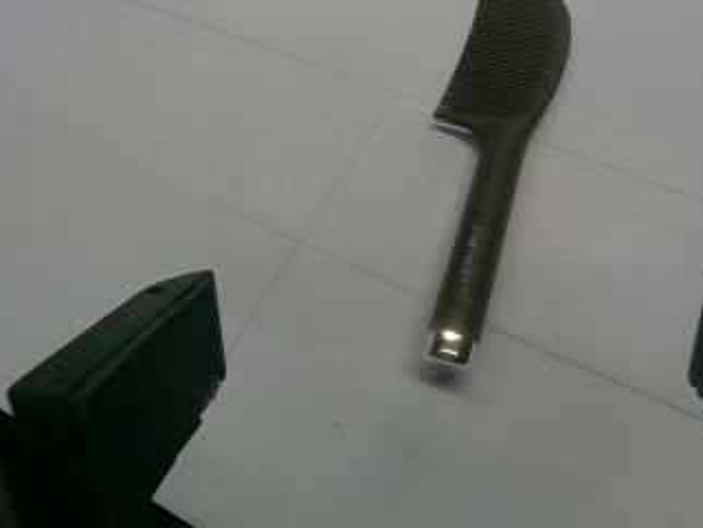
Q1. Ignore everything else; how wide is the handle seen at (458, 322)? Answer in a sentence.
A1. The span of the handle seen at (458, 322) from edge to edge is 0.018 m.

Q2. Next, the distance between the handle seen at (458, 322) and the black comb seen at (512, 62). Answer in a sentence.
A2. The distance of the handle seen at (458, 322) from the black comb seen at (512, 62) is about 0.143 m.

Q3. Seen from the camera, which is farther off, the black comb seen at (512, 62) or the handle seen at (458, 322)? Answer in a sentence.
A3. In terms of distance to the camera, between the black comb seen at (512, 62) and the handle seen at (458, 322) the larger belongs to the black comb.

